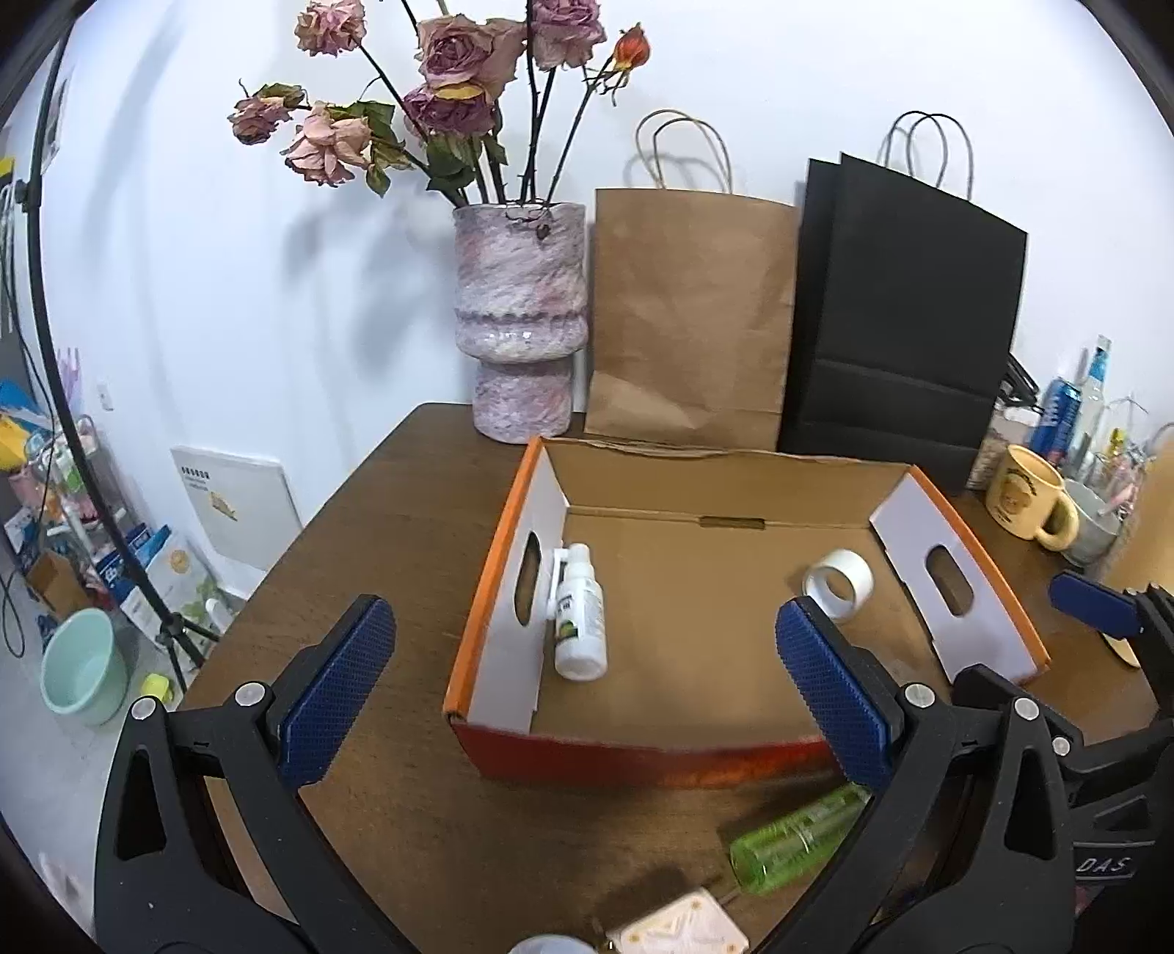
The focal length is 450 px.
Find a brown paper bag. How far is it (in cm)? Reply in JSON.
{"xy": [695, 273], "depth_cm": 39.6}
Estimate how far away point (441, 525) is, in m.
0.35
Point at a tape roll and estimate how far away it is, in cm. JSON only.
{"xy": [845, 564], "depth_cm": 25.3}
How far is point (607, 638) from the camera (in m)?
0.26
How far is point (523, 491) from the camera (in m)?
0.28
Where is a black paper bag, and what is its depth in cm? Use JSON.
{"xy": [907, 276], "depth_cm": 31.3}
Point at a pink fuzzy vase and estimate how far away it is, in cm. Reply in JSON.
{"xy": [519, 256], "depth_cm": 34.9}
